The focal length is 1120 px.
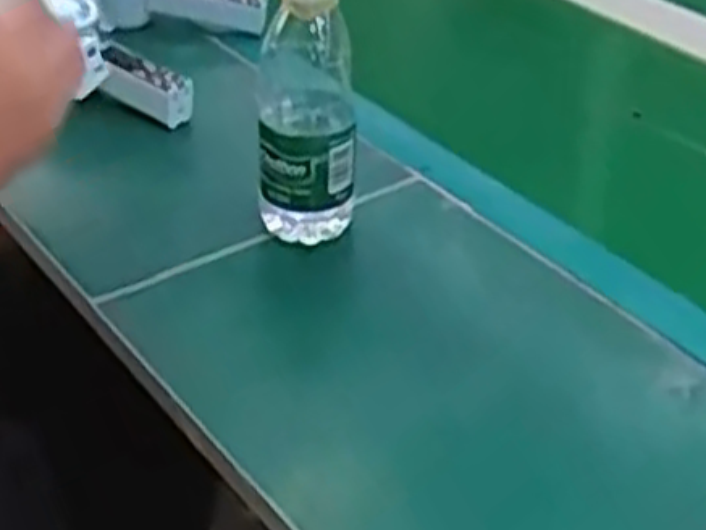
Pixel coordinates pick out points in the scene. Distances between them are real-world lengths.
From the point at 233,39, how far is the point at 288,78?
36.0 cm

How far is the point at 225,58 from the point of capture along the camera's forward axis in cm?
100.9

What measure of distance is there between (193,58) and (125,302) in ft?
1.33

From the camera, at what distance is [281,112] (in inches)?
28.25

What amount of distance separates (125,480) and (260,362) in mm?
131

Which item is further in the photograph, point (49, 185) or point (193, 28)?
point (193, 28)

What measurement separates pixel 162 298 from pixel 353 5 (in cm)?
145.1

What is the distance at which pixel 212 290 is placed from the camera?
0.71m

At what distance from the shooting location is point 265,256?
2.374 feet

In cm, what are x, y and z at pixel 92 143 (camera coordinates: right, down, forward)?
(-18.7, -8.8, 80.5)

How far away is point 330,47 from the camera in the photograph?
2.242 ft

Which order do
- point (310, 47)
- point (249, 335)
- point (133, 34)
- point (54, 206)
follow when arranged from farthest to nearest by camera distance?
point (133, 34)
point (54, 206)
point (249, 335)
point (310, 47)

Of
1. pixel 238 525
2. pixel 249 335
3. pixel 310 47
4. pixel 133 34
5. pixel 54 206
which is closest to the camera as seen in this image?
pixel 310 47

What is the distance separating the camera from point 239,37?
104.7cm

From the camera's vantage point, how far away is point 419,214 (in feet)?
2.53

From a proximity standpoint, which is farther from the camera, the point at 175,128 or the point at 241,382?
the point at 175,128

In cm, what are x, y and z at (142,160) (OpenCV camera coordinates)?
(-16.1, -8.0, 86.0)

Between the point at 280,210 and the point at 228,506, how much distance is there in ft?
2.12

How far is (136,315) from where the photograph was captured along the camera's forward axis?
68.3 centimetres

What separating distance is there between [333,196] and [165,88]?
0.745 feet

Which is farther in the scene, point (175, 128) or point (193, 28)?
point (193, 28)

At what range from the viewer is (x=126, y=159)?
846 millimetres

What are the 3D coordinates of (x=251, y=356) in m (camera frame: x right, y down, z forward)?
(-0.069, 0.061, 0.756)
